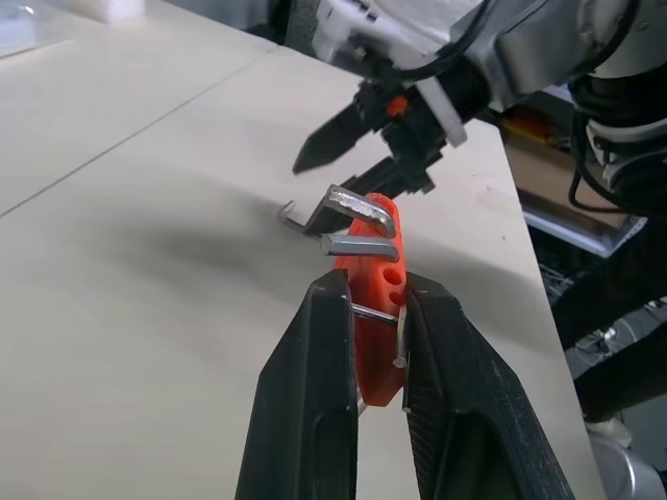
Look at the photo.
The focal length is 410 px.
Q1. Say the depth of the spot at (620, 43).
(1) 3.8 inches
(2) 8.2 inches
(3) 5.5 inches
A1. (2) 8.2 inches

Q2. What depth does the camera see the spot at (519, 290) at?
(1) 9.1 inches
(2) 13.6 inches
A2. (2) 13.6 inches

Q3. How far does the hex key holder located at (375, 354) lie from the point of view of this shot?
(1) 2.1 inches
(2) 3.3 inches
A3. (2) 3.3 inches

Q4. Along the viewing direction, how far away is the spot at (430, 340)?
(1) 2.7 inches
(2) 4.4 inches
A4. (1) 2.7 inches

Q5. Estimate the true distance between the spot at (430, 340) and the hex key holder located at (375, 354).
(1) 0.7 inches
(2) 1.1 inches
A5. (1) 0.7 inches

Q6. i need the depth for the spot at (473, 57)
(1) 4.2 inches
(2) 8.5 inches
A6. (2) 8.5 inches

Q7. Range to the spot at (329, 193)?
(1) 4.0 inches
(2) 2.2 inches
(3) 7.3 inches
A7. (1) 4.0 inches

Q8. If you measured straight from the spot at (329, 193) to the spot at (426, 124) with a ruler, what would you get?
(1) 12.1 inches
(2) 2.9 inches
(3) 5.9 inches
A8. (3) 5.9 inches

